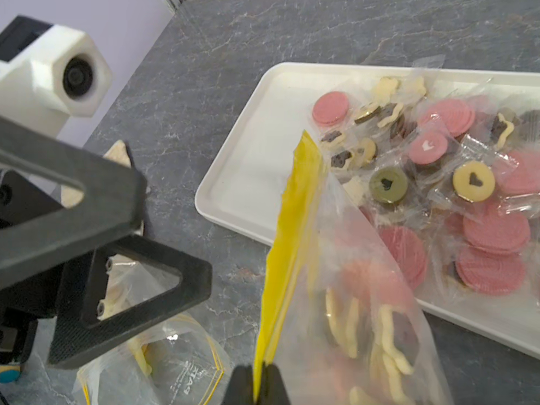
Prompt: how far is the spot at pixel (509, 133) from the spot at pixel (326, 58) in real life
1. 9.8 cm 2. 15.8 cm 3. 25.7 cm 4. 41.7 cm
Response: 3. 25.7 cm

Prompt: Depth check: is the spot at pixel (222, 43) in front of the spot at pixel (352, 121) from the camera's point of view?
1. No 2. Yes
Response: 1. No

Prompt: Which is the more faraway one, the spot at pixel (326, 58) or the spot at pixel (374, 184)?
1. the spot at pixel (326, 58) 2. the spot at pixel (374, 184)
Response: 1. the spot at pixel (326, 58)

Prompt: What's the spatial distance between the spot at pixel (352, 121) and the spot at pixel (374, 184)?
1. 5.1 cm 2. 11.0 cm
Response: 2. 11.0 cm

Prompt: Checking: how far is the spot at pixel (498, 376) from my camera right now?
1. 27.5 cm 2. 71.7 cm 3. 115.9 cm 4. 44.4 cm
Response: 1. 27.5 cm

